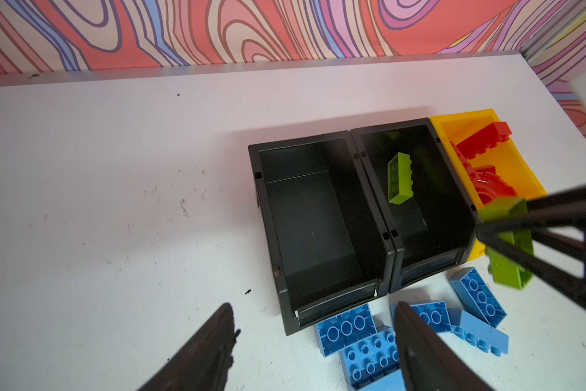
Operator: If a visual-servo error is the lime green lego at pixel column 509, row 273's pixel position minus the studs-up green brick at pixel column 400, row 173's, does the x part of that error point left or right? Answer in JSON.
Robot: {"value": "right"}
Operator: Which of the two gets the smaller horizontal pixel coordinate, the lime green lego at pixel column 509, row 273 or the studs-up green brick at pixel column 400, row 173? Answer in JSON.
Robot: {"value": "the studs-up green brick"}
